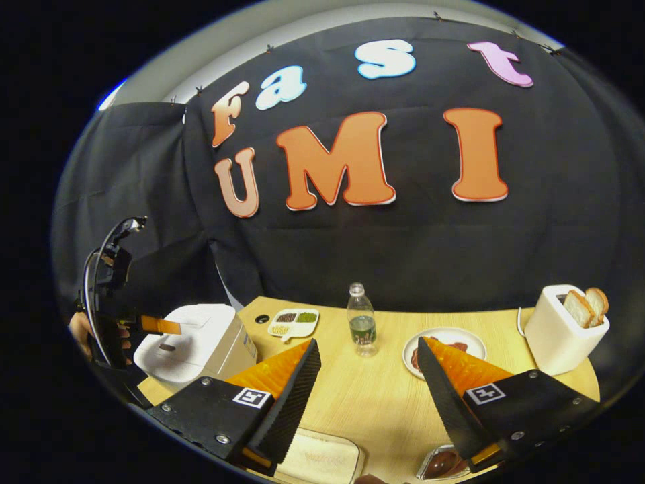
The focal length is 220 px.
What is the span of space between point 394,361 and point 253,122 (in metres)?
0.936

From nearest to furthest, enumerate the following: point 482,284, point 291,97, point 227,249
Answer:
point 482,284 < point 291,97 < point 227,249

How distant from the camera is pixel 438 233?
51.3 centimetres

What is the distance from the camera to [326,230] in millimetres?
666

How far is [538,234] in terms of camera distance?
0.364 m

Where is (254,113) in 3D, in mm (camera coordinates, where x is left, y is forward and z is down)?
(279, 633, -523)

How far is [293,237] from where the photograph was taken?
0.736 m

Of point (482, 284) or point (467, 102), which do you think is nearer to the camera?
point (467, 102)

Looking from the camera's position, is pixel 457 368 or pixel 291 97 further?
pixel 291 97

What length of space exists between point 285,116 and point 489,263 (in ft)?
2.637

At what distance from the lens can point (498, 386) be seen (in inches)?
1.85

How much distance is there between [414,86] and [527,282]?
0.730 meters

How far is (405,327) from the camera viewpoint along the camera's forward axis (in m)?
0.527

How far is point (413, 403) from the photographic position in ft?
0.877

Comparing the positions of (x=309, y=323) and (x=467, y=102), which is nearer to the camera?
(x=467, y=102)

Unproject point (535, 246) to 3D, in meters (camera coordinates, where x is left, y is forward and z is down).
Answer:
(-0.577, 0.376, 0.009)

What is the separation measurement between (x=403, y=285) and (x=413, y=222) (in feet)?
0.734

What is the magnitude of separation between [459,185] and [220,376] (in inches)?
28.23

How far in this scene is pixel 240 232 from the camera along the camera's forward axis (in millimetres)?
870

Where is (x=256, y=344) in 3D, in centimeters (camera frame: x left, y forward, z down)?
(21.6, 57.0, 34.5)

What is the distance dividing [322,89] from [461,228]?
24.53 inches

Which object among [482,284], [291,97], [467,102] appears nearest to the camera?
[467,102]

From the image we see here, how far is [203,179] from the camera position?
81.8 centimetres
